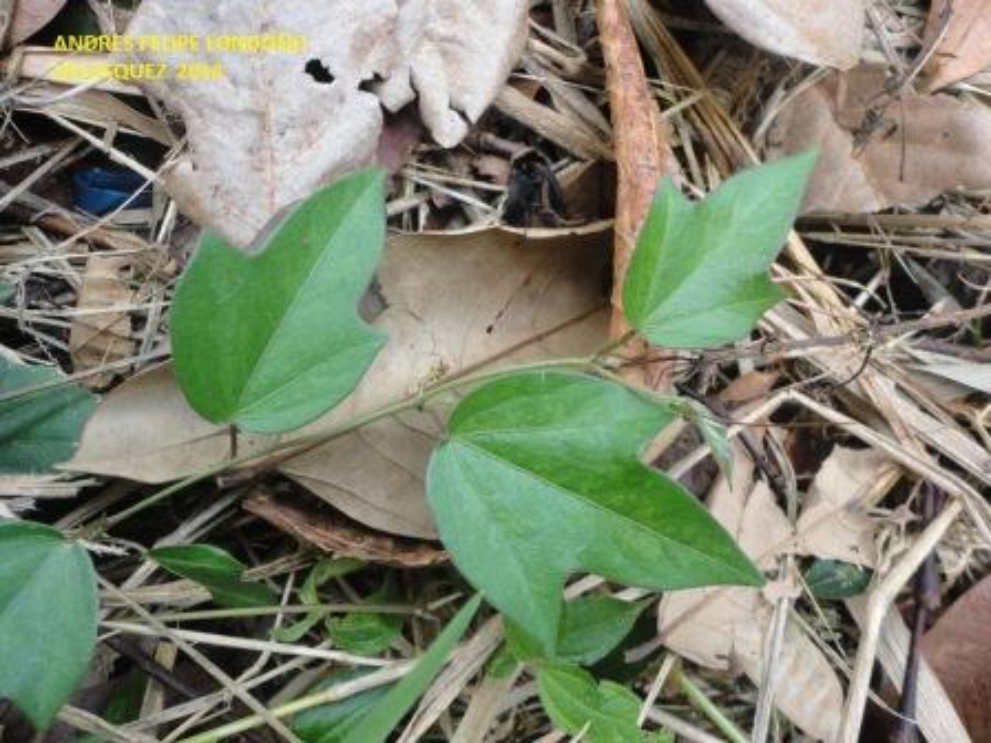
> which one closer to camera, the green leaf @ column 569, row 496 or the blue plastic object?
The green leaf.
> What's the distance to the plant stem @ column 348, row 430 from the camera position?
32.9 centimetres.
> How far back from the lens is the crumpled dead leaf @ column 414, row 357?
34.8 centimetres.
